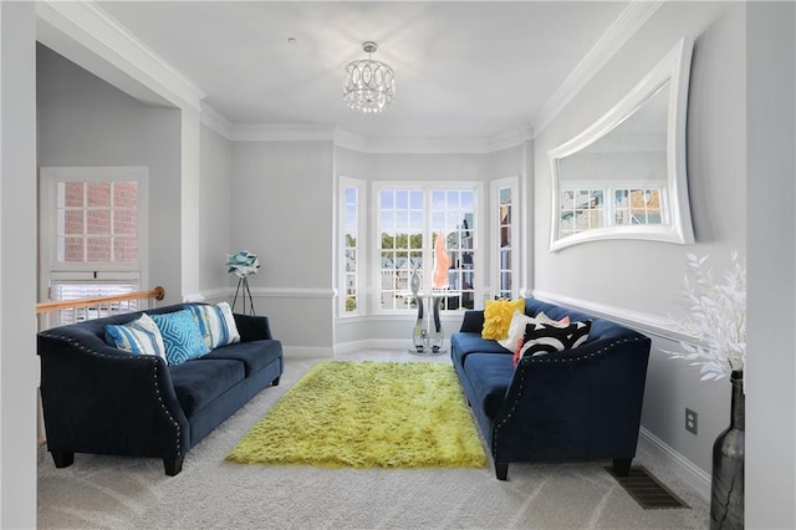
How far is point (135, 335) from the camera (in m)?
2.797
